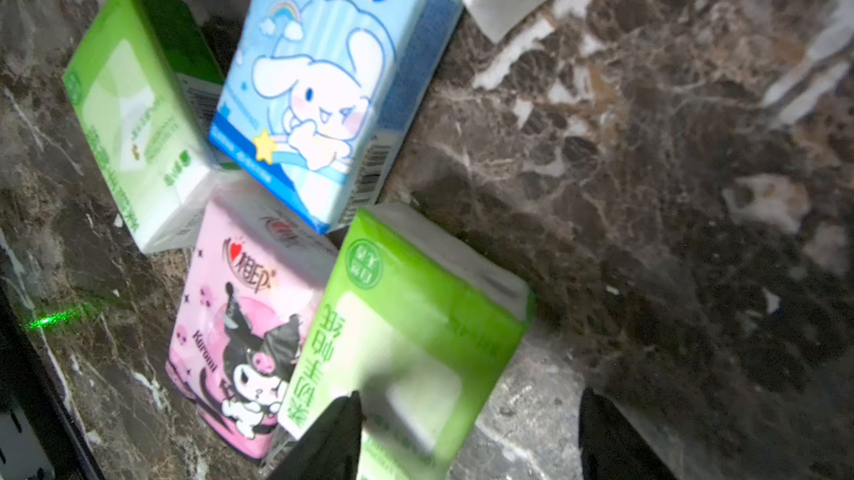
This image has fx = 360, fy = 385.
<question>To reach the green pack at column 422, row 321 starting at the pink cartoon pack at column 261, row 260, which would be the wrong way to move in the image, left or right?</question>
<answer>Left.</answer>
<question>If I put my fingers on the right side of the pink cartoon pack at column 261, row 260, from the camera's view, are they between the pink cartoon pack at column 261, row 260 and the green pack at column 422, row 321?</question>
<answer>Yes.</answer>
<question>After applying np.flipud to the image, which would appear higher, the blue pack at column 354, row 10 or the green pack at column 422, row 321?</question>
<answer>The green pack.</answer>
